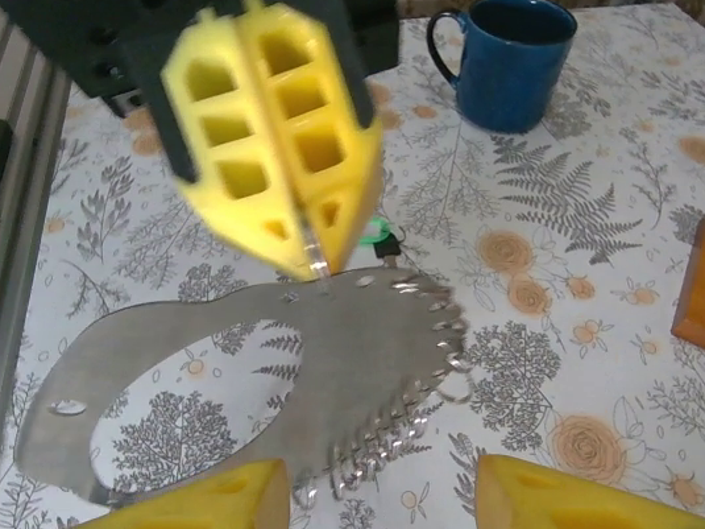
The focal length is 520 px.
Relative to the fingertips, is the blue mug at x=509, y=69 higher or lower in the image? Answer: higher
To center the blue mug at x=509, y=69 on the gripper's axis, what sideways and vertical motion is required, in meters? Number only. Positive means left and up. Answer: [-0.106, +0.056]
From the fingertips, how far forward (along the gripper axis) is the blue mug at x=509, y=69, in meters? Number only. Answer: 0.368
